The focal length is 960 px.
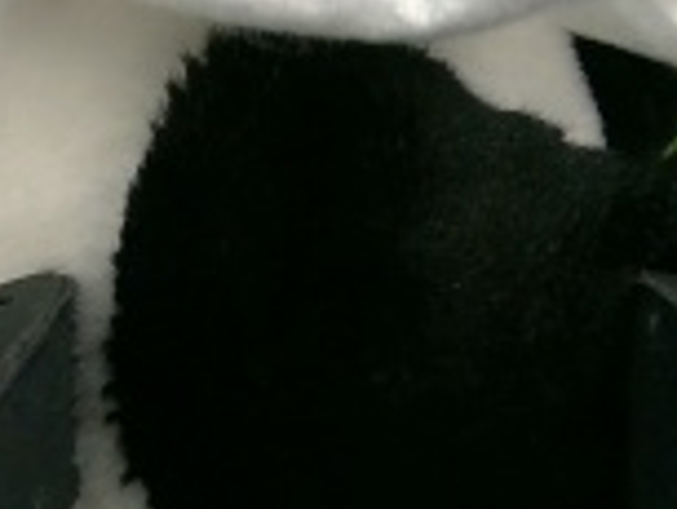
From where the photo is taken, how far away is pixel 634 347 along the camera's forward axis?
0.313ft

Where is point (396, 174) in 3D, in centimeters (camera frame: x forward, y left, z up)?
(9.9, -0.6, 0.8)

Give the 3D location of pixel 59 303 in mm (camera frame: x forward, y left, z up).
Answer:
(92, 27, -5)

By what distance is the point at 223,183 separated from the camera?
0.10 metres

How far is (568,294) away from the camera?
0.10m

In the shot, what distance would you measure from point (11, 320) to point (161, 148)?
0.090 feet

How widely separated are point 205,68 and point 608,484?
0.06 meters

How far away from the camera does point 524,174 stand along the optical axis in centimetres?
9.8

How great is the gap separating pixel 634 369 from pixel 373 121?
0.117 feet

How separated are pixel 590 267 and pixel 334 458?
0.03m

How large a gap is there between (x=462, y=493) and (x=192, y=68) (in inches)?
2.08

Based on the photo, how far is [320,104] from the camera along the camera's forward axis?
0.10 metres

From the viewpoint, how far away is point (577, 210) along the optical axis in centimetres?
9.8

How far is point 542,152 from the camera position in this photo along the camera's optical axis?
0.10 m

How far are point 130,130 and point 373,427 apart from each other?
0.04 metres

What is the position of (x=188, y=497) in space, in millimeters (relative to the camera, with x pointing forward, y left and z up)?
(101, 16, -26)

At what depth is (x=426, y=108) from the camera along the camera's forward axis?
0.10 metres

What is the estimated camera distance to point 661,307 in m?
0.09
